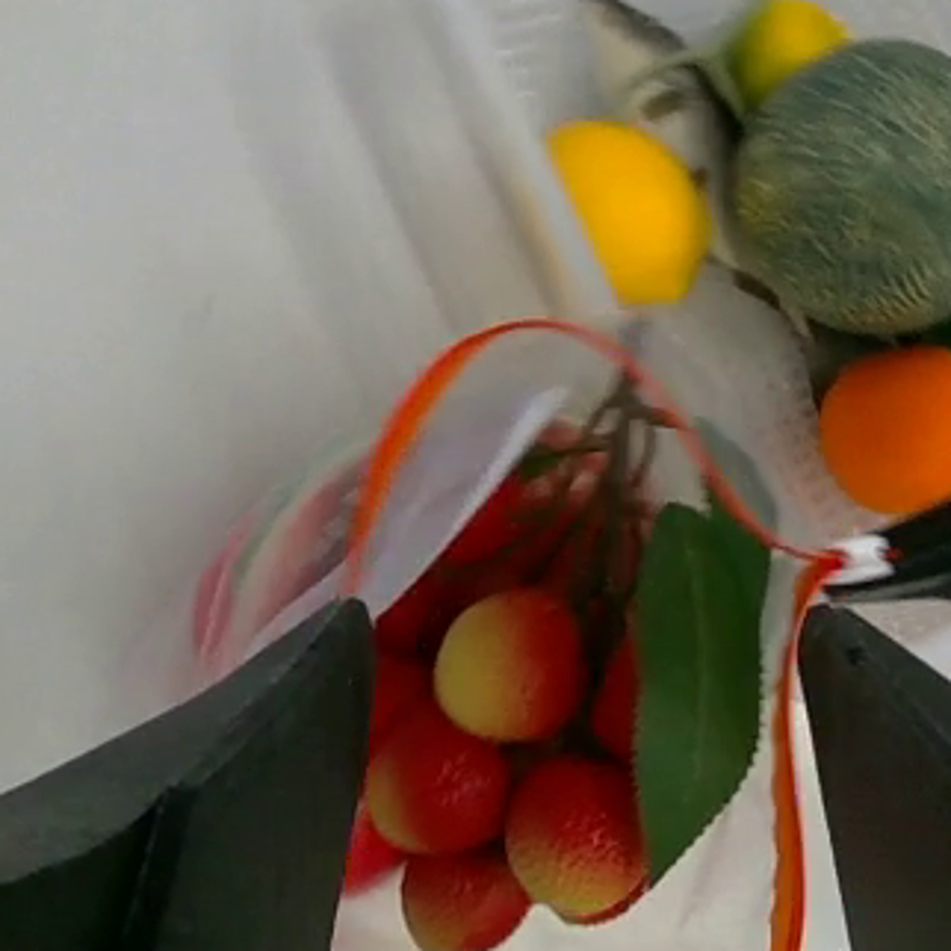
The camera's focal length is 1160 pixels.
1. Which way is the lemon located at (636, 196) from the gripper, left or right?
Right
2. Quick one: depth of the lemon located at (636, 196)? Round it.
48 centimetres
